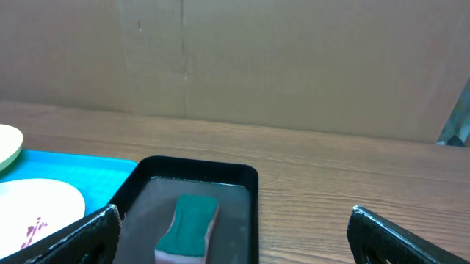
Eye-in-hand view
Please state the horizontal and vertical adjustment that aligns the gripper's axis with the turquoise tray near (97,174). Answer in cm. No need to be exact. The gripper should go 23 centimeters to the left and 16 centimeters down.
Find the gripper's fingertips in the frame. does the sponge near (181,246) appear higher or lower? The sponge near (181,246) is lower in the frame.
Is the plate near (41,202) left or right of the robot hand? Pretty sure it's left.
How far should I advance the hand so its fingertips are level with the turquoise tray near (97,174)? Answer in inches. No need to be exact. The turquoise tray near (97,174) is 10 inches ahead.
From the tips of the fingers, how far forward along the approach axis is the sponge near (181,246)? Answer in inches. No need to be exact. About 4 inches along the axis.
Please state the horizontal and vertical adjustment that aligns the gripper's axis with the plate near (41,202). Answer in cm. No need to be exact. To center the plate near (41,202) on the tool axis, the gripper moves 26 centimeters to the left and 15 centimeters down.
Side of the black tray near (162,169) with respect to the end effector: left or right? Confirmed: left.
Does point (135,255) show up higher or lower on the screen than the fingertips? Point (135,255) is lower in the picture.
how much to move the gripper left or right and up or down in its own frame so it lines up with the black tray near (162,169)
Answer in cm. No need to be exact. In gripper coordinates, pointing the fingers straight at the black tray near (162,169) calls for a shift of 12 centimeters to the left and 15 centimeters down.
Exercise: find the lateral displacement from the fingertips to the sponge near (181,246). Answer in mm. 55 millimeters to the left, roughly.
